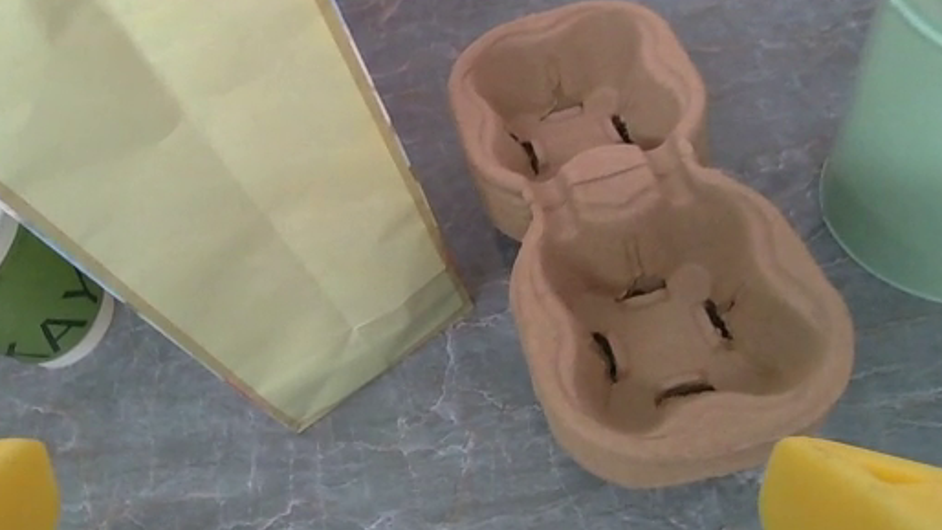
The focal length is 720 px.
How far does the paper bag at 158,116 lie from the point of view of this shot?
20.3 cm
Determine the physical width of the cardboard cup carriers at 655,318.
9.8 cm
